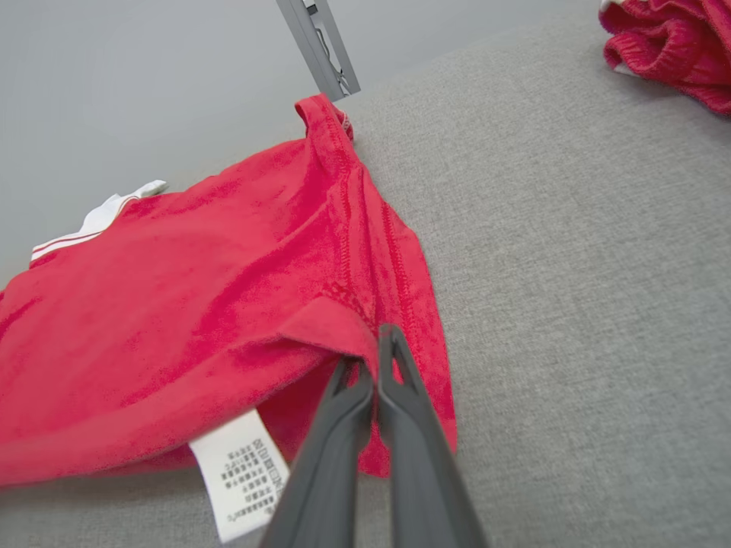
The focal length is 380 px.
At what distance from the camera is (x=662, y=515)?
10.1 centimetres

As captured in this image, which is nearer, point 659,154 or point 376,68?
point 659,154

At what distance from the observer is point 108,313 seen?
25.7 cm

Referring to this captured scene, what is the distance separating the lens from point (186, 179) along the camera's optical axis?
0.395m

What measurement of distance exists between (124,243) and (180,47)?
46.7 cm

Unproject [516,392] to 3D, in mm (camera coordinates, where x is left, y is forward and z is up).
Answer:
(-56, 136, -44)

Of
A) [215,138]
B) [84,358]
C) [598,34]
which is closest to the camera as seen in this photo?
[84,358]

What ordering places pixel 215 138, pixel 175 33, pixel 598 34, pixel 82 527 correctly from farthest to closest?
pixel 215 138
pixel 175 33
pixel 598 34
pixel 82 527

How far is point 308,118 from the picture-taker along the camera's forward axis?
25.6 cm

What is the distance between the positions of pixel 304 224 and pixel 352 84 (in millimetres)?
550

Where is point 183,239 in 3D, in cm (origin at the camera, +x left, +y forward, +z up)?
(13.2, 27.4, 2.5)

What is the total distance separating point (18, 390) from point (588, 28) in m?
0.486

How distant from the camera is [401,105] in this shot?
1.046ft

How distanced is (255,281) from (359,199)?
0.243ft

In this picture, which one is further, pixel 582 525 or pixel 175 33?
pixel 175 33

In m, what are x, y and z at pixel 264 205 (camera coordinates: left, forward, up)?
(0.071, 0.267, 0.048)

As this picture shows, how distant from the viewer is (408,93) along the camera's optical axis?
0.332 meters

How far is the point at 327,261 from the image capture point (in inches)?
8.05

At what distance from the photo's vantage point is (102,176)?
766mm

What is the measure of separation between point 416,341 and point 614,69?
0.727ft

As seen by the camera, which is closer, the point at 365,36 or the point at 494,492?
the point at 494,492

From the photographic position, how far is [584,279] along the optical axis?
0.153m

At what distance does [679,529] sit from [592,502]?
23mm
